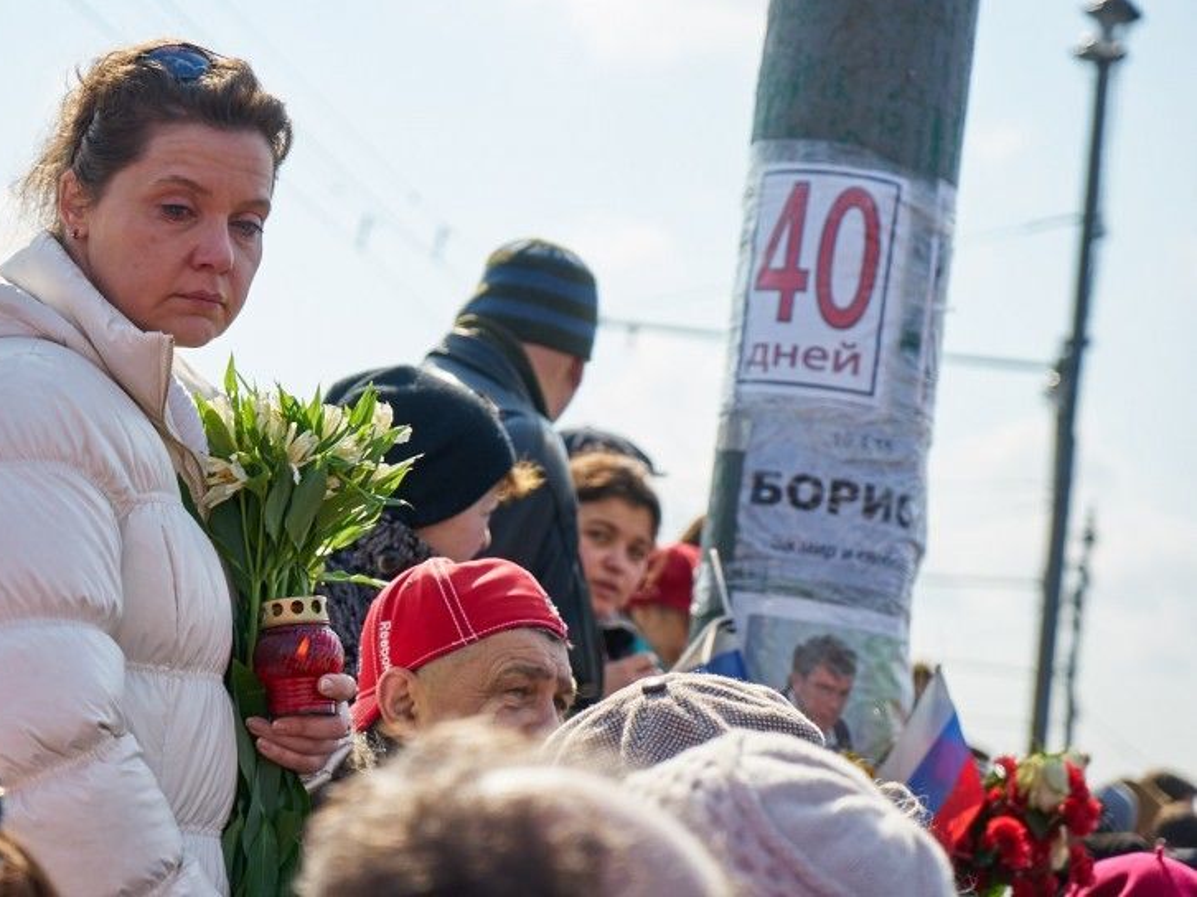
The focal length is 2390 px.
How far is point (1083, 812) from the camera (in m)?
6.424
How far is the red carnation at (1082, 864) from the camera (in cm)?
619.5
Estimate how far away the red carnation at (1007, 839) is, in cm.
617.2
